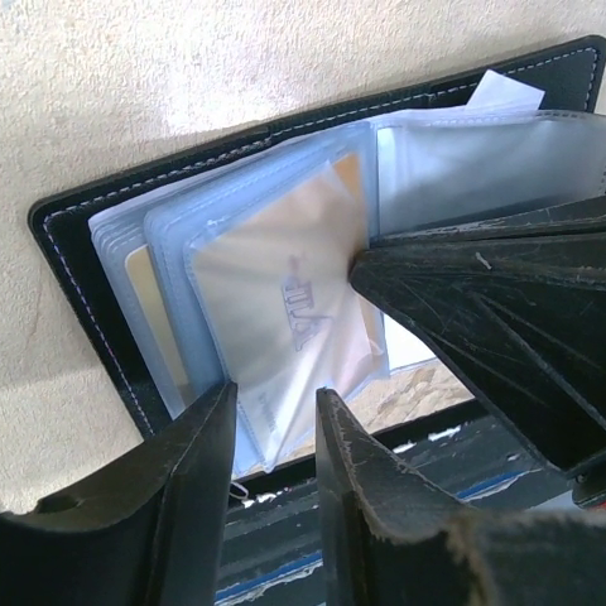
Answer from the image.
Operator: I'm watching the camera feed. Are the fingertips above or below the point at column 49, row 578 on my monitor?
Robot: above
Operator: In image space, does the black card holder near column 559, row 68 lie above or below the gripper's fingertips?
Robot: above
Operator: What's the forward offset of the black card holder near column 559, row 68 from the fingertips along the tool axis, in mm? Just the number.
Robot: 74
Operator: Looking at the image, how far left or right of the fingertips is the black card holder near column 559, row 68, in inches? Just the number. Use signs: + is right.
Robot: +3.2
